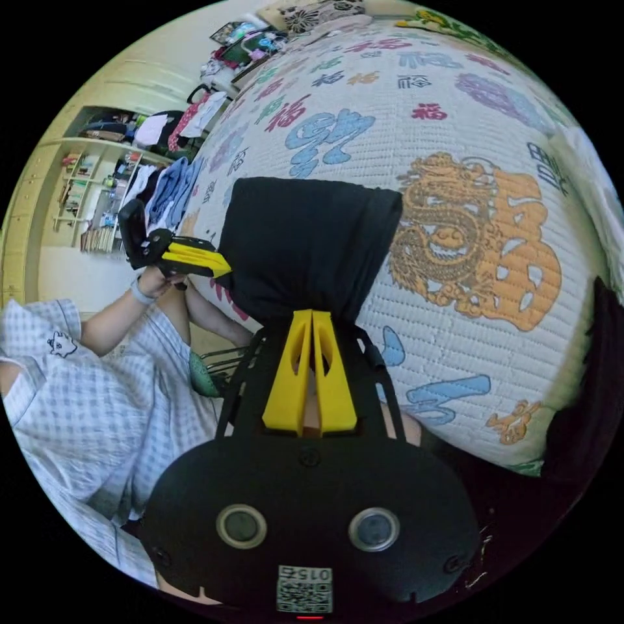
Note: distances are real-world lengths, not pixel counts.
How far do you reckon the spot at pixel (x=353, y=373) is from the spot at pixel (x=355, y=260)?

~11.9cm.

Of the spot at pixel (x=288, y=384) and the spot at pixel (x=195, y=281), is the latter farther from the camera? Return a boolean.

True

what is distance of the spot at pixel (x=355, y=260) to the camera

~16.4cm.

